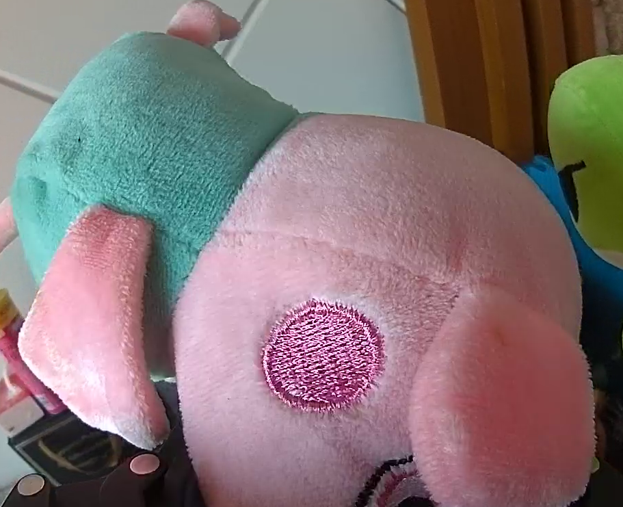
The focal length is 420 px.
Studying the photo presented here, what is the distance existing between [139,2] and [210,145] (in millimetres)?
662

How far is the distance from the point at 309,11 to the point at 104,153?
0.717 m

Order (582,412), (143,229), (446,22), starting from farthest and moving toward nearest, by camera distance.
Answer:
1. (446,22)
2. (143,229)
3. (582,412)

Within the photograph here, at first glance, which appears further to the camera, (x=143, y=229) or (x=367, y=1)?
(x=367, y=1)

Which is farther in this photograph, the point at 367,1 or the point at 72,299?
the point at 367,1

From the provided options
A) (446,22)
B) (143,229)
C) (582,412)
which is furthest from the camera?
(446,22)

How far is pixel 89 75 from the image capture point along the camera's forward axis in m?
0.090

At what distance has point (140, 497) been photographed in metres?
0.067

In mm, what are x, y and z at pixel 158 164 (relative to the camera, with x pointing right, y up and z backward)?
(-30, 17, -76)

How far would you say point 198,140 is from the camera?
0.077 m

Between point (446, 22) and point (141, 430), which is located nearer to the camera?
point (141, 430)

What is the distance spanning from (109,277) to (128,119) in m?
0.033

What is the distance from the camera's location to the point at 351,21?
0.703 metres

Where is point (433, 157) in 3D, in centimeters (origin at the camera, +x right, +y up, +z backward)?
(2.2, 1.8, -7.4)

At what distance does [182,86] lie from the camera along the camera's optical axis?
8.4 centimetres

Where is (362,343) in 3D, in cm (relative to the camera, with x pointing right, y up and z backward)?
(0.8, -1.4, -6.4)

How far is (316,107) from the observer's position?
743 millimetres

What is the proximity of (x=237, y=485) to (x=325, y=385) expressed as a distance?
28 mm

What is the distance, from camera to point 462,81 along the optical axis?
0.711 meters

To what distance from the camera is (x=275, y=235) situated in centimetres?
6.9

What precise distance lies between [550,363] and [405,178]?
0.129 ft

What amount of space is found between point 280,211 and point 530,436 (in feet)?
0.174

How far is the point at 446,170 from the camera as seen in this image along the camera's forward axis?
0.236 feet
